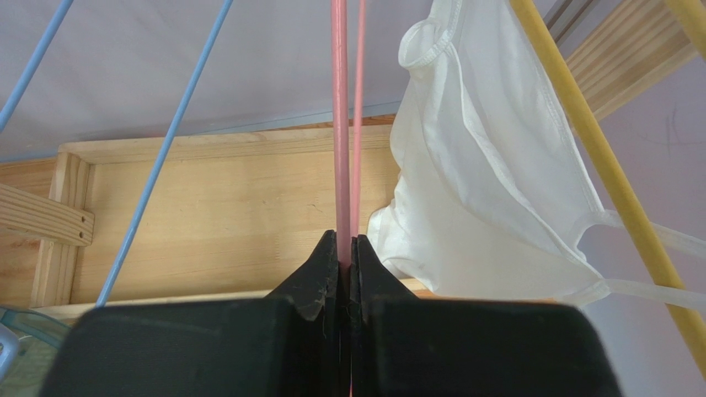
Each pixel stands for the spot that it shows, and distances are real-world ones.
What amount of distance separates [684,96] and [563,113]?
0.265 metres

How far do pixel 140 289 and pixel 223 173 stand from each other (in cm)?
19.6

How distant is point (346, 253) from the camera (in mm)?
116

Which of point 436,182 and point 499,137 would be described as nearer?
point 499,137

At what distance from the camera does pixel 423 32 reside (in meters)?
0.287

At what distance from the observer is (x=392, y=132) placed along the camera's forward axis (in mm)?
478

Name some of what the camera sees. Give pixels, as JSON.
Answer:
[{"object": "pink hanger", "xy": [340, 124]}]

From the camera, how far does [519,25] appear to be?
0.715 ft

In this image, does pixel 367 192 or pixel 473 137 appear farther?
pixel 367 192

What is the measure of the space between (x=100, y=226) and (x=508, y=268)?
0.535 m

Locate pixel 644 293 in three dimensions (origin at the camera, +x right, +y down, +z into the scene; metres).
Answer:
(0.148, 0.048, 0.175)

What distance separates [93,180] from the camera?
52.5cm

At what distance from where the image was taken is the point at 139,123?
1.711 feet

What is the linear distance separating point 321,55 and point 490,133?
277mm

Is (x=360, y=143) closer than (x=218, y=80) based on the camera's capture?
No

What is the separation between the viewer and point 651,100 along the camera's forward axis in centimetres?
38.8

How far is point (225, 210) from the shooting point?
0.523 metres

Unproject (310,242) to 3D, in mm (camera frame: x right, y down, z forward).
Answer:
(-54, 66, 514)
